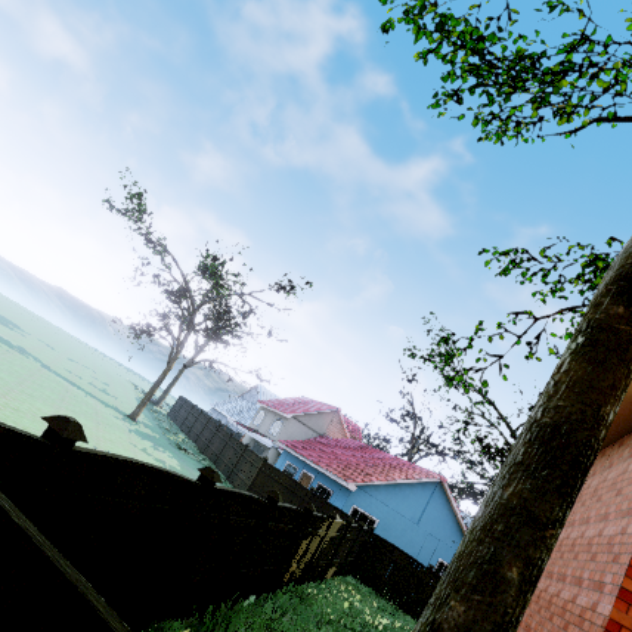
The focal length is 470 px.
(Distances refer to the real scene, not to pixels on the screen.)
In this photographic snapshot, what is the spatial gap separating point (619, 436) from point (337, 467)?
22.3m

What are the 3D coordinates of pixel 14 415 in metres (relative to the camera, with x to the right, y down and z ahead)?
(-9.08, 3.00, 13.22)

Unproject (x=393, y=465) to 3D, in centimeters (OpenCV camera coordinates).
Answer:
(465, 948, 3047)

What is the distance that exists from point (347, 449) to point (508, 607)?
31339 millimetres

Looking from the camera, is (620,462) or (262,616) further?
(262,616)

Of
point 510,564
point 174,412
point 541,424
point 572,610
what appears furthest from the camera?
point 174,412

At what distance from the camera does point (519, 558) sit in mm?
3879

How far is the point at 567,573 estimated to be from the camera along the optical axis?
26.1ft

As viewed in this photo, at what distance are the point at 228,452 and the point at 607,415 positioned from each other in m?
28.7

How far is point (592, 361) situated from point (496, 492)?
137 centimetres

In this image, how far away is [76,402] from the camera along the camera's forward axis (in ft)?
72.3

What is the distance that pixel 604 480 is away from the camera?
845 cm

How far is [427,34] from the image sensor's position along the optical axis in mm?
7589

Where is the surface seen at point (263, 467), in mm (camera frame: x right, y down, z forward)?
(-3009, 8277, 25547)

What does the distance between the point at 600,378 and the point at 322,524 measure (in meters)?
11.4

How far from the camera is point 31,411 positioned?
49.3 ft

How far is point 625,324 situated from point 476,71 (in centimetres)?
561

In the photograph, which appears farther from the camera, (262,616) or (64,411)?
(64,411)

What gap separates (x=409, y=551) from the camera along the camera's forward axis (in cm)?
2831

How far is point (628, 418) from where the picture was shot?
7848mm

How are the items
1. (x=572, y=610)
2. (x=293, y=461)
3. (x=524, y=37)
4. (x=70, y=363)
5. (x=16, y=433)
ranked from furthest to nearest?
(x=70, y=363) → (x=293, y=461) → (x=524, y=37) → (x=572, y=610) → (x=16, y=433)

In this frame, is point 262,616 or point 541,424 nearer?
point 541,424

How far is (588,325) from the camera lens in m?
4.47
